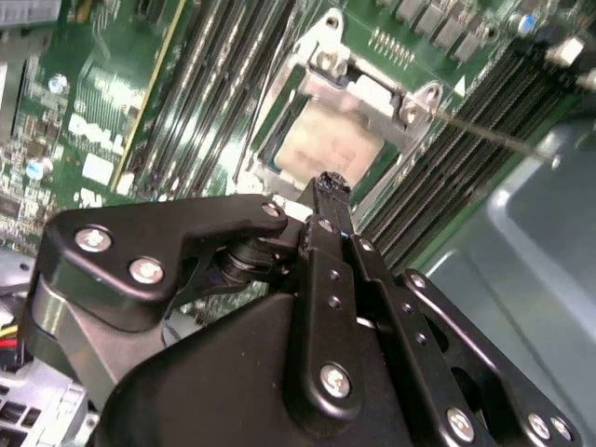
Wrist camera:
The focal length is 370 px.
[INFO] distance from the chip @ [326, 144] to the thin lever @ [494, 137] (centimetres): 8.3
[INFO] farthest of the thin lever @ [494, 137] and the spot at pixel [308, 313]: thin lever @ [494, 137]
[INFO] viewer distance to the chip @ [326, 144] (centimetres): 17.4
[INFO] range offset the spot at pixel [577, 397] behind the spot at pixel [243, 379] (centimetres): 6.1
